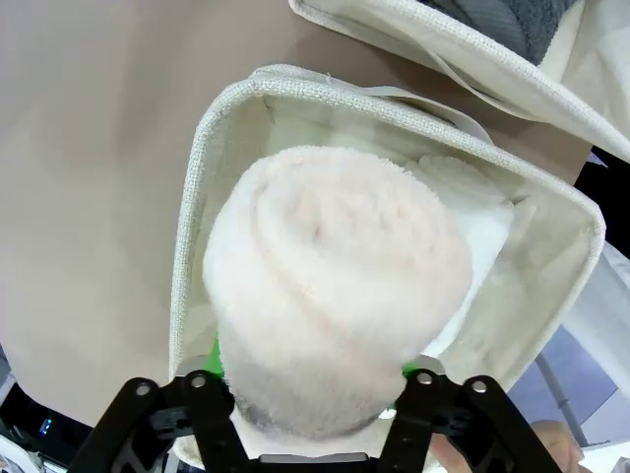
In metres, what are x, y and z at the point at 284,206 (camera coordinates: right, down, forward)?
(-0.008, -0.010, 0.096)

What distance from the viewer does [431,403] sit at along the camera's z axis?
9.4 cm

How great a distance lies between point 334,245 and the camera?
0.306ft

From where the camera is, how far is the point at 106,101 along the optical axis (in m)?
0.223

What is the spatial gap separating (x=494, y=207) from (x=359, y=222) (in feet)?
0.420

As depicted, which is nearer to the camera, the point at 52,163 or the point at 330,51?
the point at 330,51

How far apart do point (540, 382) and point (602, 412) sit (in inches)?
41.71

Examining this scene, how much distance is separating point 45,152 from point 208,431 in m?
0.288

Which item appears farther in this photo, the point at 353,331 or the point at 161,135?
the point at 161,135

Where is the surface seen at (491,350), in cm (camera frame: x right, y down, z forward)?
(14.0, 8.5, 25.1)

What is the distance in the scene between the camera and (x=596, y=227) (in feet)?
0.515

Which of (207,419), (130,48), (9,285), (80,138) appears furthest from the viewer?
(9,285)

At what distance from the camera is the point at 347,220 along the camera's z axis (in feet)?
0.319

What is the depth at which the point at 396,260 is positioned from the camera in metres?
0.095

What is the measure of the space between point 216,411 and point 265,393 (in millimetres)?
15

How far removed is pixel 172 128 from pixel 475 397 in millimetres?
247

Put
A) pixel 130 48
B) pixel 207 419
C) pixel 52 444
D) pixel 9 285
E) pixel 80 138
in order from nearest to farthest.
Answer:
pixel 207 419
pixel 130 48
pixel 80 138
pixel 9 285
pixel 52 444

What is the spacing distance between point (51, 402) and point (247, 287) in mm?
593

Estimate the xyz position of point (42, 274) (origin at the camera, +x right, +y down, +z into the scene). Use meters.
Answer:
(-0.292, 0.033, 0.300)

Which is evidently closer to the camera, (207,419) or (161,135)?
(207,419)

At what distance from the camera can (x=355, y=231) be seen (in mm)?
96

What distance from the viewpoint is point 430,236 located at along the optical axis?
100 mm

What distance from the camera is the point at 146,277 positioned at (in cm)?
30.0
